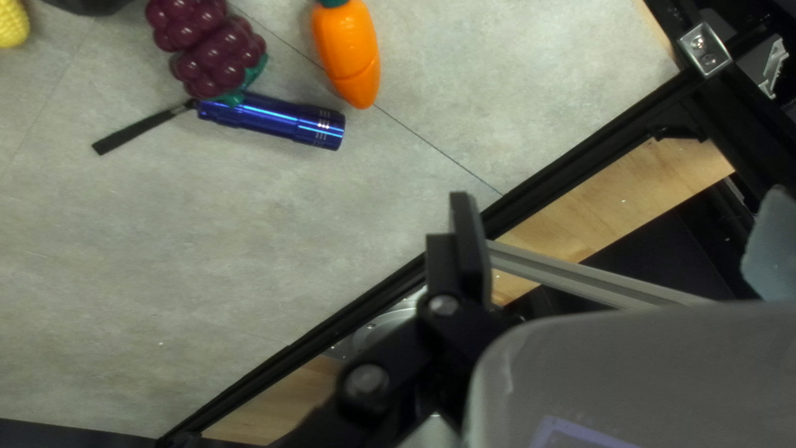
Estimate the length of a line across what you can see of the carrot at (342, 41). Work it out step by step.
True size ≈ 3.3 cm
Edges: (317, 48), (375, 33)
Size in the image = √((375 - 317)² + (48 - 33)²) = 60 px
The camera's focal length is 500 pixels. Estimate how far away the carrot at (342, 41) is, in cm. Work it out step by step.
Depth = focal length × true size / size in the image = 500 × 3.3 / 60 = 27.5 cm
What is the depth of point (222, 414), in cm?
62.0
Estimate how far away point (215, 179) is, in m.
0.366
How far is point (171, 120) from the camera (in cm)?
32.4
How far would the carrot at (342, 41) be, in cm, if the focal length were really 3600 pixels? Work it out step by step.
Depth = focal length × true size / size in the image = 3600 × 3.3 / 60 = 198.0 cm
